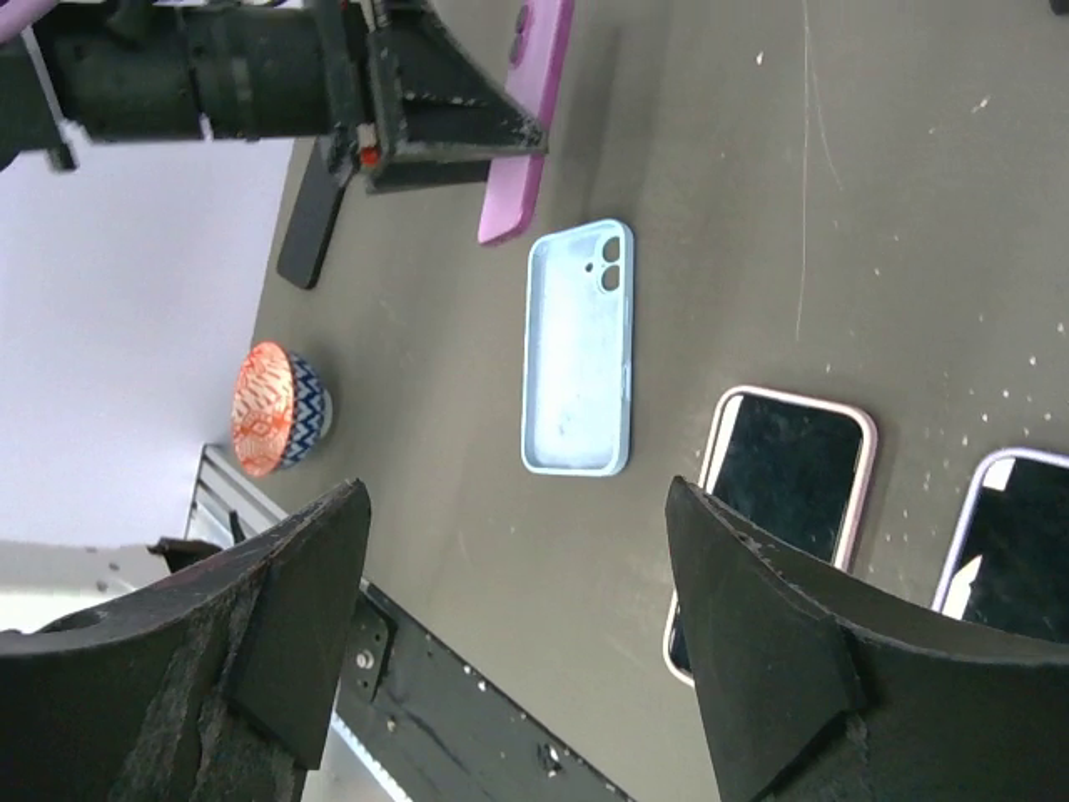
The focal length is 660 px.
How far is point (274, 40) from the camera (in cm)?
28.6
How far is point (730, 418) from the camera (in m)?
0.33
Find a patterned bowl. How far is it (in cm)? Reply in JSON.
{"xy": [279, 410], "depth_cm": 55.0}
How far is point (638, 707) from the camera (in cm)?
35.8
